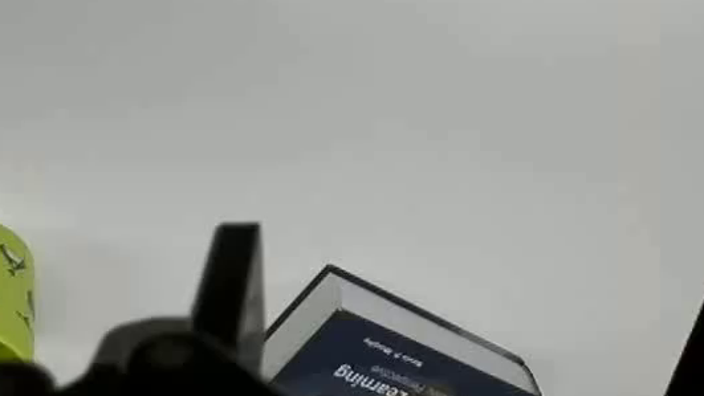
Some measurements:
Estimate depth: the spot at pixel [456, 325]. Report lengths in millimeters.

~752 mm

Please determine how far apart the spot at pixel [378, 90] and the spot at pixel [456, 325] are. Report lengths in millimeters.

~233 mm

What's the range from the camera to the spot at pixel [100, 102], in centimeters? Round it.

~55 cm

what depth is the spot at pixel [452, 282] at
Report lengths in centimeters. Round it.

~72 cm

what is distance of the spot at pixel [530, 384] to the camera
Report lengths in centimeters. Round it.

~77 cm

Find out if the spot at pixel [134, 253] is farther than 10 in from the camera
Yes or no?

yes

